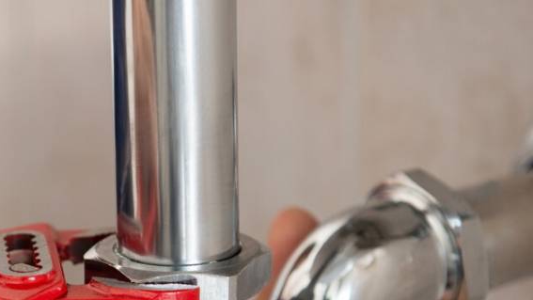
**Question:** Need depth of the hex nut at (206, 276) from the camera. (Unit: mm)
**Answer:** It's 379 millimeters away.

